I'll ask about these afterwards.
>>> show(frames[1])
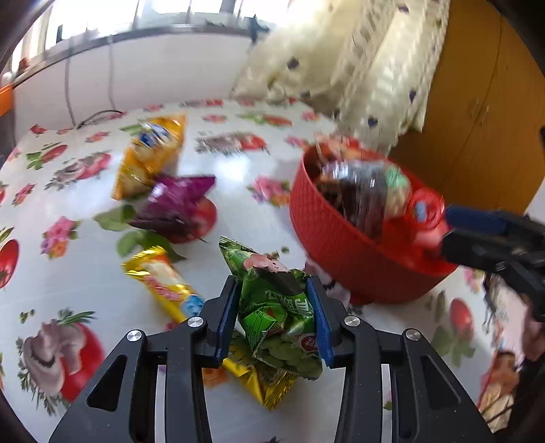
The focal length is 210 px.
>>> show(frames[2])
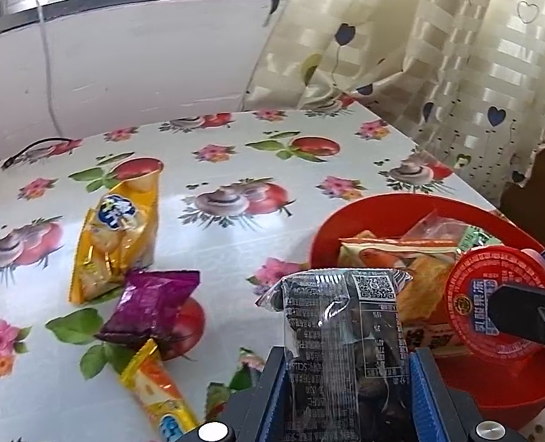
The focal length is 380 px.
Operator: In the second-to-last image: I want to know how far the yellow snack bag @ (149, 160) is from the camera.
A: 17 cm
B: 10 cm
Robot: A
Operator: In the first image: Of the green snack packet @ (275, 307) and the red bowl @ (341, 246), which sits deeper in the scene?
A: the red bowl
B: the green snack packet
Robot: A
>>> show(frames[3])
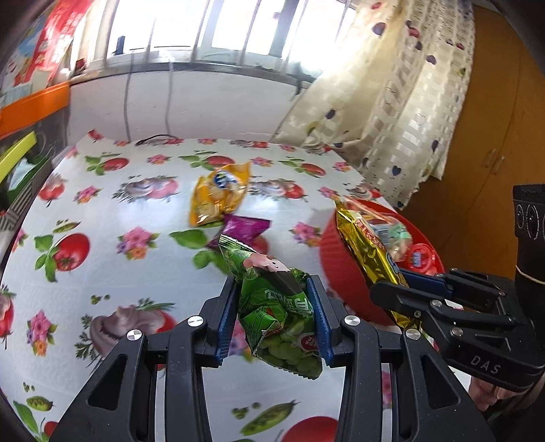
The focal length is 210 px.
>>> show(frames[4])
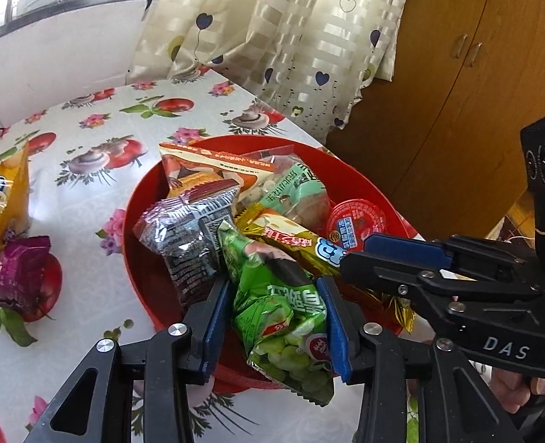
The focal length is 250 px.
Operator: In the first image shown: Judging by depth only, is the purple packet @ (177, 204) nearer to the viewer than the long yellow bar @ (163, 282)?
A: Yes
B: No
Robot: B
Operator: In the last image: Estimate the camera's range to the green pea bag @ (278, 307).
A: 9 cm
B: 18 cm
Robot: A
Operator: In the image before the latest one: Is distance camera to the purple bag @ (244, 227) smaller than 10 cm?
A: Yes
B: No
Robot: B
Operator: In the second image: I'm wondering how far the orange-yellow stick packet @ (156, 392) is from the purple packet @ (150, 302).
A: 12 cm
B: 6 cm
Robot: B
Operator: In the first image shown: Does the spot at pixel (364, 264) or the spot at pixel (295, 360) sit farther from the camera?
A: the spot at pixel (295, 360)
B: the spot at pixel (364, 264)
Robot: B
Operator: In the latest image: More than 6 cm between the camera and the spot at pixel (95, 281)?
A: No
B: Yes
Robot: B
